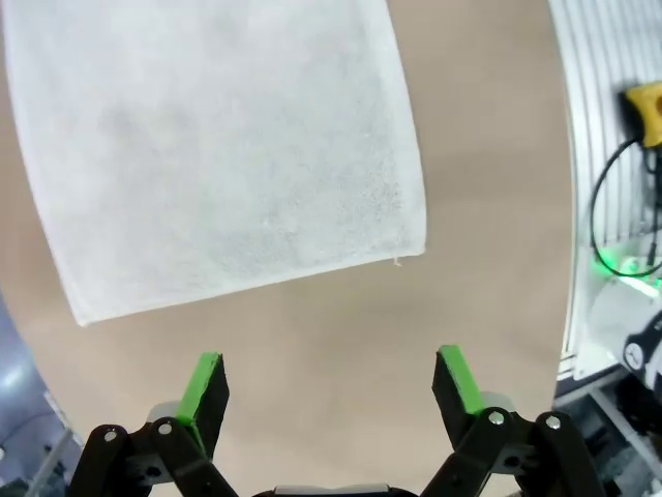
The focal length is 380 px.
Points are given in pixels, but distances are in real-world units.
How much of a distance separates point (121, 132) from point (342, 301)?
0.232 m

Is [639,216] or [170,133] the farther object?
[639,216]

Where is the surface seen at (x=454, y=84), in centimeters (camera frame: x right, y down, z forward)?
(9.6, -13.0, 25.7)

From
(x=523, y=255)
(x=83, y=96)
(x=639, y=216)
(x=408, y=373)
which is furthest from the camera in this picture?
(x=639, y=216)

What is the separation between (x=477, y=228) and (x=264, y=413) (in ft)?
0.884

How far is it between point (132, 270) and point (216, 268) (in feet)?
0.261

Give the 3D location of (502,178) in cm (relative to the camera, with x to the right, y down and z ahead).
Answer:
(14.1, -6.2, 28.2)

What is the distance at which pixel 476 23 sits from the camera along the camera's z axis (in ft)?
0.786

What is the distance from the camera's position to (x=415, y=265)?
0.998 ft

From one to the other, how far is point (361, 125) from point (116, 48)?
0.210m

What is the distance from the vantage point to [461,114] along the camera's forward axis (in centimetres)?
26.5

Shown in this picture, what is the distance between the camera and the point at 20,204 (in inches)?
10.75

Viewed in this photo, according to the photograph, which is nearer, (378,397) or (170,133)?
(170,133)

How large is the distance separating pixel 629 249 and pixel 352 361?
1.535ft

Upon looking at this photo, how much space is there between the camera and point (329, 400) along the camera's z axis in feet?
1.145

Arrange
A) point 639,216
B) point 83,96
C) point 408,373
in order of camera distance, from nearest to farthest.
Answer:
point 83,96 < point 408,373 < point 639,216

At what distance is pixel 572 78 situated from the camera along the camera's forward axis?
0.377 metres

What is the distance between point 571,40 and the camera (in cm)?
36.0

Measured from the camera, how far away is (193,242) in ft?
0.958

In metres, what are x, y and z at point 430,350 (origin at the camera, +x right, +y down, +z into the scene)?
(0.094, 0.089, 0.333)

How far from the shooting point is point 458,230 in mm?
296

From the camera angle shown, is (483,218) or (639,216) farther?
(639,216)

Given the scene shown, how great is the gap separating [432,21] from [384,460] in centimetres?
43.9
